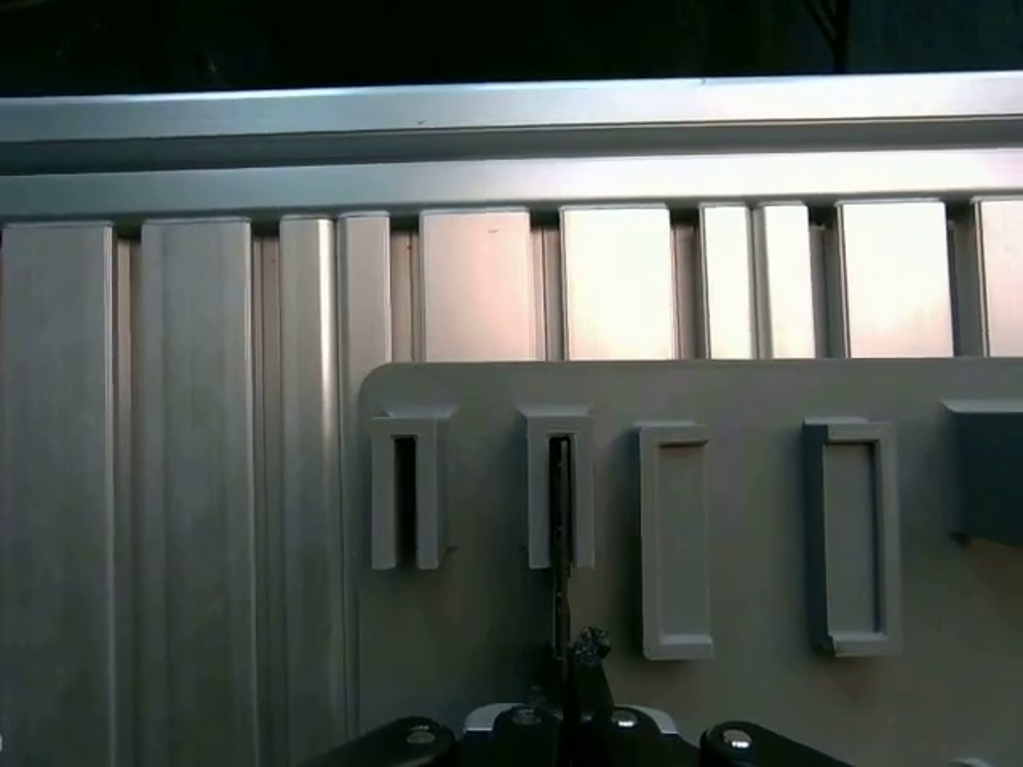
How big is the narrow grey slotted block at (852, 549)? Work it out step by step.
Physical size ≈ 6.0 cm
Edge pixels: (850, 420), (855, 656)
Apparent size = √((855 - 850)² + (656 - 420)²) = 236 px
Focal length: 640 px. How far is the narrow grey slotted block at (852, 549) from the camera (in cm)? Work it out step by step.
Depth = focal length × physical size / apparent size = 640 × 6.0 / 236 = 16.3 cm
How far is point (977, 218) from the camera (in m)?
0.180
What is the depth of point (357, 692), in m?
0.173
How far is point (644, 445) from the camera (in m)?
0.160
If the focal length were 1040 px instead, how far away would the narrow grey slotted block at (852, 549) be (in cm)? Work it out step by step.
Depth = focal length × physical size / apparent size = 1040 × 6.0 / 236 = 26.4 cm
